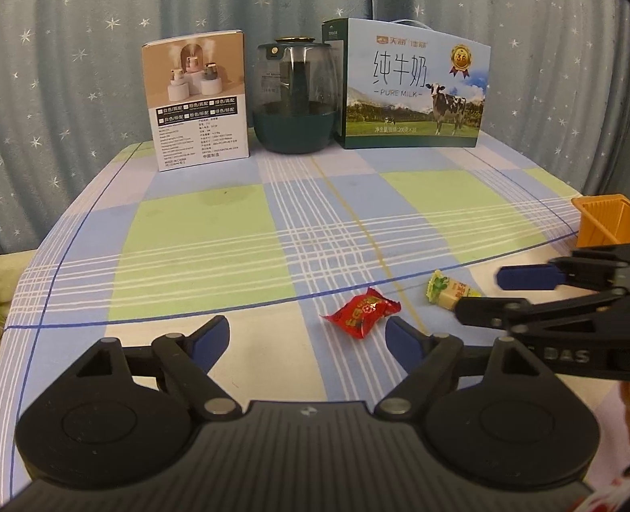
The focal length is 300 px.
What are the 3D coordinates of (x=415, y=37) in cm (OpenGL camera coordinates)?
(15.2, 32.1, -33.8)

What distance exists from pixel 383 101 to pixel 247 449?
1.484 ft

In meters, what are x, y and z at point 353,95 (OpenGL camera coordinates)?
(0.056, 0.228, -0.381)

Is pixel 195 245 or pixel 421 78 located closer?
pixel 195 245

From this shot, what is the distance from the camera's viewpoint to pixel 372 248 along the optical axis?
0.256m

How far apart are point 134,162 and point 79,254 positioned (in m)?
0.236

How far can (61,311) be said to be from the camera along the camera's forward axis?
0.182m

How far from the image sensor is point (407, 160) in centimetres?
40.5

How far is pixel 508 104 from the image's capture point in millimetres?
640

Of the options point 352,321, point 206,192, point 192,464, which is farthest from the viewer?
point 206,192

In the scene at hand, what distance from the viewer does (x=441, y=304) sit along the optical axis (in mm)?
207

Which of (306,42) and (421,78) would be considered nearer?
(306,42)

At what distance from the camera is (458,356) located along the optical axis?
3.31 inches

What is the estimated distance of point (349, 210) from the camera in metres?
0.300

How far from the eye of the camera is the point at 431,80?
15.21 inches

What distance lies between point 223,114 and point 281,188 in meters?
0.142

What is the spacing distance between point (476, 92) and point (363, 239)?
0.391m

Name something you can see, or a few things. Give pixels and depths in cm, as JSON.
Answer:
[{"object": "dark jar", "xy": [295, 102], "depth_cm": 36.7}, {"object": "checked tablecloth", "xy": [204, 250], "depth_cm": 24.8}, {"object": "white box", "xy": [198, 102], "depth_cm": 33.1}, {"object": "milk carton", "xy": [412, 86], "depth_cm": 38.7}, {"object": "red candy", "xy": [362, 311], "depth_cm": 18.2}]
